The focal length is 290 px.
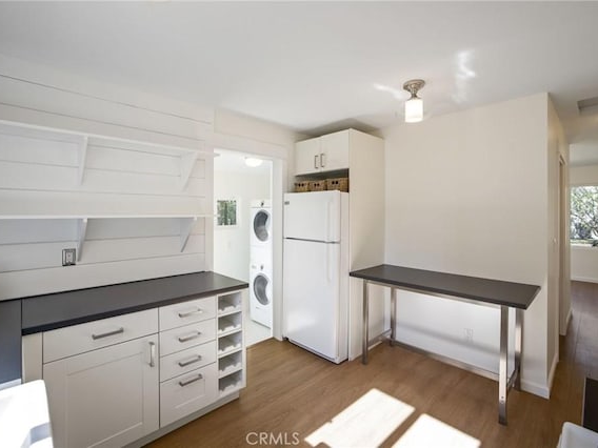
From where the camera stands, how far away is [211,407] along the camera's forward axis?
2.05 meters

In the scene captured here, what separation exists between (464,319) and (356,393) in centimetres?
123

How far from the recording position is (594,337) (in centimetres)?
319

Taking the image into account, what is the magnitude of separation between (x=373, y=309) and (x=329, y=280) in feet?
2.33

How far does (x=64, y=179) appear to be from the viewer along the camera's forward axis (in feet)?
6.29

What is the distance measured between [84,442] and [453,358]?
9.29ft

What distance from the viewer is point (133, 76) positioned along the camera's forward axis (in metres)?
1.97

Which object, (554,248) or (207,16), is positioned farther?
(554,248)

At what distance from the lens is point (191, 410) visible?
1901mm

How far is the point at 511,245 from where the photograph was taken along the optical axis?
2334 mm

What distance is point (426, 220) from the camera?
284 centimetres

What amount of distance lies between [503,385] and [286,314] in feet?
6.52

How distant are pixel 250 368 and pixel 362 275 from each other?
53.4 inches

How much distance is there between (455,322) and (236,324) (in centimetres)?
203

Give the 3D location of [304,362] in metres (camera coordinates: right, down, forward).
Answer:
(0.06, 1.33, 2.75)

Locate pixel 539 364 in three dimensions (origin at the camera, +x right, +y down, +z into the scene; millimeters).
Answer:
(1870, 1091, 2175)

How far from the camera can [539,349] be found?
2185 mm

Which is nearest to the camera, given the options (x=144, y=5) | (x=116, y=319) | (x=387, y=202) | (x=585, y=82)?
(x=144, y=5)

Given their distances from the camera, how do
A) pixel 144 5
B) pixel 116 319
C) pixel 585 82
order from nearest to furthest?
pixel 144 5, pixel 116 319, pixel 585 82

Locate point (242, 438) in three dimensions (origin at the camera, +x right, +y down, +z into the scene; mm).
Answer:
(-352, 1348, 1813)

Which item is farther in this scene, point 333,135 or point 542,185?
point 333,135

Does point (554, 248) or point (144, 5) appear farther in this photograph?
point (554, 248)

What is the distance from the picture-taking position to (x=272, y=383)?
2411 millimetres
